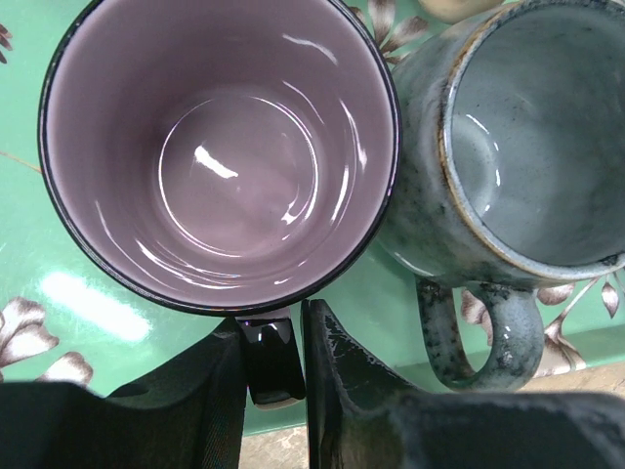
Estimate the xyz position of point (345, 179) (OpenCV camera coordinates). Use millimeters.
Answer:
(10, -17, 127)

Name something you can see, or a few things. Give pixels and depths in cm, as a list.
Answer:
- purple mug [219, 147]: 14.1 cm
- grey-blue mug [571, 136]: 15.8 cm

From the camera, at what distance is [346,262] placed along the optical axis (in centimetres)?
10.8

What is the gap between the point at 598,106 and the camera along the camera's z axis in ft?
0.466

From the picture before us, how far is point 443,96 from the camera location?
0.359ft

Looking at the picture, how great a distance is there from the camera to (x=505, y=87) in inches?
6.50

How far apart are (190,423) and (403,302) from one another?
148 millimetres

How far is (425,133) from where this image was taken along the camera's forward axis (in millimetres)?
114

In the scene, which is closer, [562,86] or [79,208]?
[79,208]

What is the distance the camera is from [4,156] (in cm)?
17.4

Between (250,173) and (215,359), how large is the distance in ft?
0.225

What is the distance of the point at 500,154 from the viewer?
0.193m

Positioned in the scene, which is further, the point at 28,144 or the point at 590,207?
the point at 28,144

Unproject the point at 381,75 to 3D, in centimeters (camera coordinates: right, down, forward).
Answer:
(1.9, -4.3, 11.4)

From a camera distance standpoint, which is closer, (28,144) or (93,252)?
(93,252)

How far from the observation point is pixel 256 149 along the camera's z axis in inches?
5.58

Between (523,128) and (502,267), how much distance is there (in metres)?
0.090

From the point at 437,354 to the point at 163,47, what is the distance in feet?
0.456
